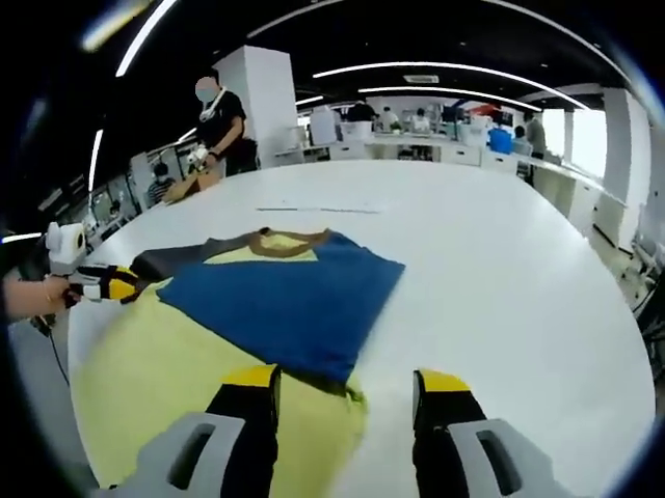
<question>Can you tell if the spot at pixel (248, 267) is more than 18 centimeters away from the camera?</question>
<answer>Yes.</answer>
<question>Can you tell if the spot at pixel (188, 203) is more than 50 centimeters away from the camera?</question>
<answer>Yes.</answer>
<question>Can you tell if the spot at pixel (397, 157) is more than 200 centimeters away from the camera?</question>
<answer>Yes.</answer>
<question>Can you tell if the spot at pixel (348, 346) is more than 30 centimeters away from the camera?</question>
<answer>No.</answer>
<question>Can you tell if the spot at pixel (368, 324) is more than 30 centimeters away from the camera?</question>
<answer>No.</answer>
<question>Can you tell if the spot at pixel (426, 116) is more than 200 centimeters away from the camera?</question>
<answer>Yes.</answer>
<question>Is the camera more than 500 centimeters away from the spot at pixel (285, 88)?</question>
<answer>No.</answer>
